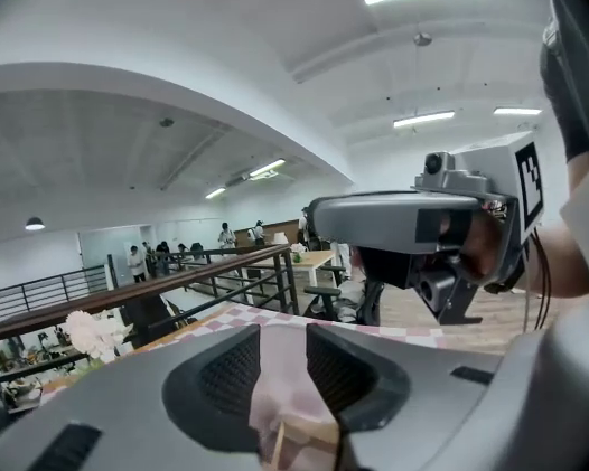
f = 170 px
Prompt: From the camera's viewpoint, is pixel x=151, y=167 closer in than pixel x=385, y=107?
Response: no

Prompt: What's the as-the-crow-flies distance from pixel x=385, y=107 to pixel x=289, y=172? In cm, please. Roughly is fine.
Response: 343

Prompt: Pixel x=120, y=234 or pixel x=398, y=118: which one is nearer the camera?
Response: pixel x=398, y=118

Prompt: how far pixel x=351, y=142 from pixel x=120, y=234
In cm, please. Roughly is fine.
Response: 789

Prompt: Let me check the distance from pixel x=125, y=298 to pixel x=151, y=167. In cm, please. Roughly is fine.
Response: 484

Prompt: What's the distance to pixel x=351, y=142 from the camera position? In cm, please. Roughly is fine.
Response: 432

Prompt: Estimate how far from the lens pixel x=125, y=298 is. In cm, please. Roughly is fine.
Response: 54

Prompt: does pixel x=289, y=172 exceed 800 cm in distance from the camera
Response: no

